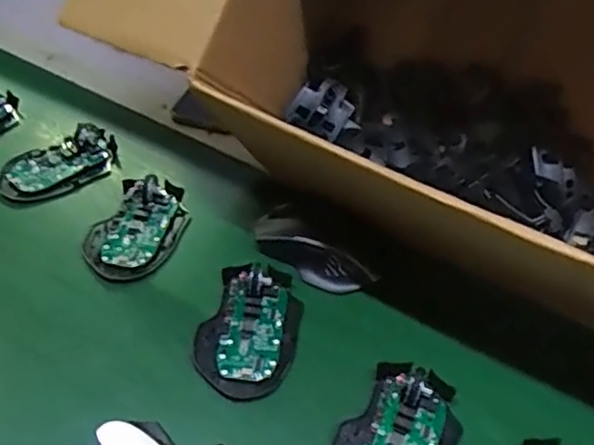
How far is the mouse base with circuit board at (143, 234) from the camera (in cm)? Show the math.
Edge pixels: (169, 180), (101, 278)
True span ≈ 10.8 cm
Span in pixels = √((169 − 101)² + (278 − 180)²) = 119 px
Focal length ≈ 620 px
Distance = focal length × true span ÷ span in pixels = 620 × 10.8 ÷ 119 = 56.3 cm
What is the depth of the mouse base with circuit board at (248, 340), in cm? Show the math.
Edge pixels: (249, 263), (249, 401)
True span ≈ 10.7 cm
Span in pixels = 401 − 263 = 138 px
Distance = focal length × true span ÷ span in pixels = 620 × 10.7 ÷ 138 = 48.1 cm
